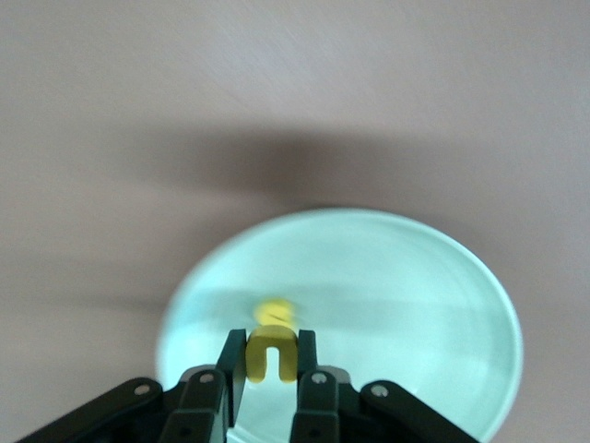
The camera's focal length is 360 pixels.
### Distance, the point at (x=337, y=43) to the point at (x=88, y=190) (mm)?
148 millimeters

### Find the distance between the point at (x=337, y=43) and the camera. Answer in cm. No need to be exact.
17 centimeters

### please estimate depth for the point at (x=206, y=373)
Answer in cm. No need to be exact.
12 centimeters

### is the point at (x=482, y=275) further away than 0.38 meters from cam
no

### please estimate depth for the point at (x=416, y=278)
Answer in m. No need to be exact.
0.20 meters

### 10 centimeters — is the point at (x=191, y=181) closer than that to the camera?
no

